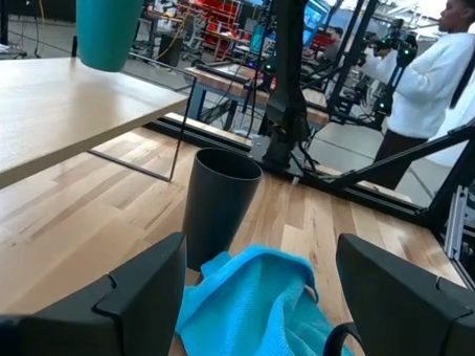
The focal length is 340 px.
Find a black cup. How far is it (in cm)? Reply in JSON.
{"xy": [212, 173], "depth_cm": 35.1}
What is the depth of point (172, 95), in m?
0.501
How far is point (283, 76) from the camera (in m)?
0.685
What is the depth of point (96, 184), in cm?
50.9
